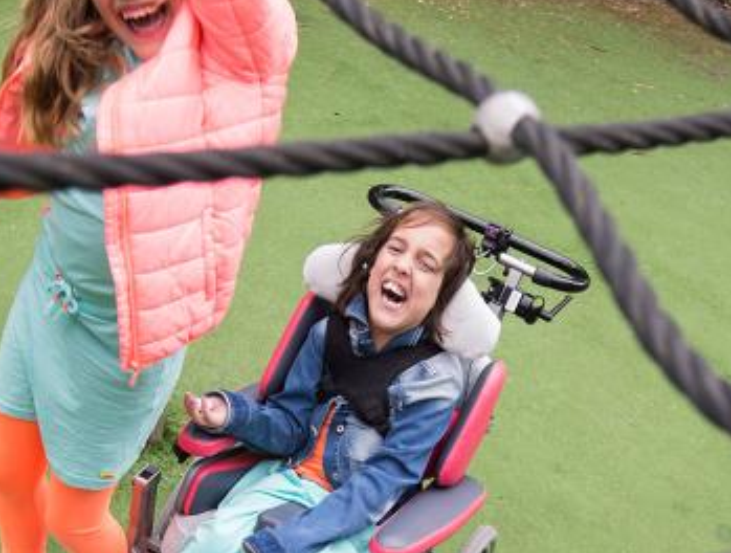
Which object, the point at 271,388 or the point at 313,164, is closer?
the point at 313,164

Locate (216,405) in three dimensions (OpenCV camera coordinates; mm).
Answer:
(-217, 187, 1595)

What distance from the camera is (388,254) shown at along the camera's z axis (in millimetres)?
1633

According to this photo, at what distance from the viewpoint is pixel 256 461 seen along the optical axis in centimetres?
166

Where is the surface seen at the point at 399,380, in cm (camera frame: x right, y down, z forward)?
(5, 15, 161)

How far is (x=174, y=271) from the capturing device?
4.39ft

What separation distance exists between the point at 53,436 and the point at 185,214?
41cm

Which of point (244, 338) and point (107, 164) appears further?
point (244, 338)

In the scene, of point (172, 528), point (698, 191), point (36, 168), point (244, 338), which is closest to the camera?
point (36, 168)

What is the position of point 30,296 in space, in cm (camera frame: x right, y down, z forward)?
(-46, 3, 150)

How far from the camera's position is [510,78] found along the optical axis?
399 cm

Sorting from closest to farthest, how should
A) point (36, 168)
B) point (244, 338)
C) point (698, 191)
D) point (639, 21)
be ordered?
point (36, 168), point (244, 338), point (698, 191), point (639, 21)

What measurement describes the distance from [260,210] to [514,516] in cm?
113

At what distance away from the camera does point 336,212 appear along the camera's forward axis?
2.95 meters

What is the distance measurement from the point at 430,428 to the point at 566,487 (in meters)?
0.83

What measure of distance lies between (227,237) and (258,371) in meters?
1.00

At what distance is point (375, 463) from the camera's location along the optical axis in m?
1.56

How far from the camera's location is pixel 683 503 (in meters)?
2.34

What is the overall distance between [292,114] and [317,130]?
0.11 m

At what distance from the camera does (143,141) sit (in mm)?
1299

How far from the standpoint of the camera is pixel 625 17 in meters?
4.97

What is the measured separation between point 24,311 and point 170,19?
455 millimetres

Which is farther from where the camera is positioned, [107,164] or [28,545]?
[28,545]
